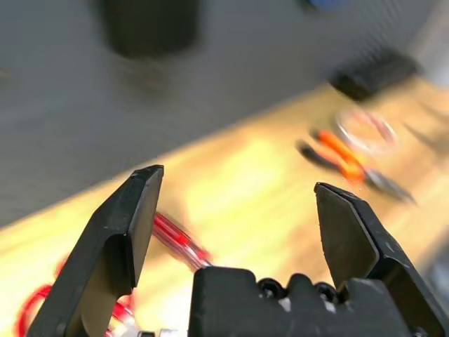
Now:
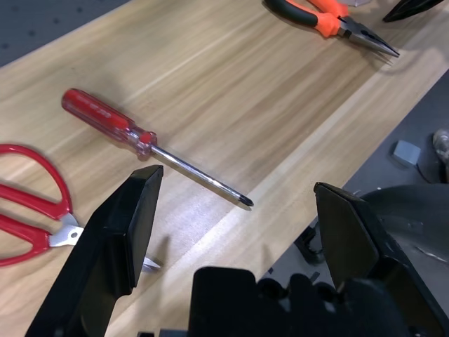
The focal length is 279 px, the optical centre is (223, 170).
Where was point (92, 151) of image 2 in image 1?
[154, 260]
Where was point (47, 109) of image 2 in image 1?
hidden
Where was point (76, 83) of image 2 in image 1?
hidden
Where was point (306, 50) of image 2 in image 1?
hidden
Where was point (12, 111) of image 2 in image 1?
hidden
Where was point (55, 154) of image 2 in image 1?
hidden
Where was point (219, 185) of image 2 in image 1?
hidden
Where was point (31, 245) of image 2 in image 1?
out of view
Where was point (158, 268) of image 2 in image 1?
out of view
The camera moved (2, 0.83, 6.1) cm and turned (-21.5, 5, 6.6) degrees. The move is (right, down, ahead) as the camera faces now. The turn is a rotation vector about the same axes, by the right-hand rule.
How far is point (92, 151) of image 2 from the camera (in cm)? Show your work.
Same point in image 1: (154, 260)
Lens distortion: small
Without the rotation = (154, 260) rotated by (21.5, -5, -6.6) degrees = (136, 162)
Shift in x = 136 - 92 = 44 px
Pixels from centre = 136 - 223 = -87 px
Depth = (focal length * move right - pixels from centre * move ahead) / shift = (279 * 2 - (-87) * 6.1) / 44 = (558 - (-530.7)) / 44 = 1088.7 / 44 = 24.7 cm
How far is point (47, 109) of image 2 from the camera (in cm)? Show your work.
Same point in image 1: hidden, so can't triangulate
Estimated depth ≈ 25.9 cm
